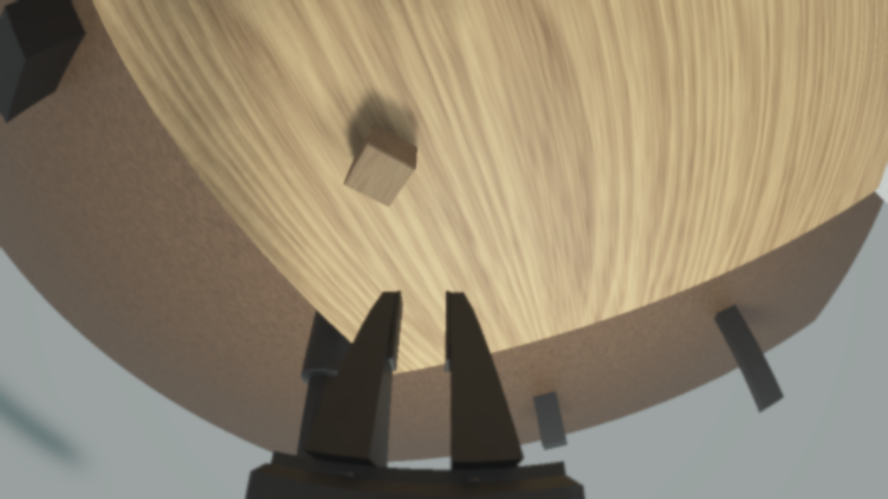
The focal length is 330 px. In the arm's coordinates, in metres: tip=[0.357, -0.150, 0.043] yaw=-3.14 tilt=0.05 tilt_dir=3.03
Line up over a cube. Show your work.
Cube: pixel (382, 165)
Spot straight below the gripper: (424, 153)
Error right in the picture ~ -0.027 m
Error up in the picture ~ 0.011 m, after correcting for the viewing angle (in raw pixels, the point is below the landing spot)
Picture right, in the arm's axes = (cos(yaw), sin(yaw)) = (cos(-3.14), sin(-3.14)) = (-1.000, -0.002)
Picture up, in the arm's axes = (-sin(yaw), cos(yaw)) = (0.002, -1.000)
Move = error right * picture right + error up * picture up = -0.027 * (-1.000, -0.002) + 0.011 * (0.002, -1.000) = (0.027, -0.011) m
Target = tip + move = (0.357, -0.150) + (0.027, -0.011) = (0.384, -0.161) m
Length of the move = sqrt(0.027**2 + (-0.011)**2) = 0.029 m
Already lined up (within 0.02 m)? 0.029 >= 0.02, so no
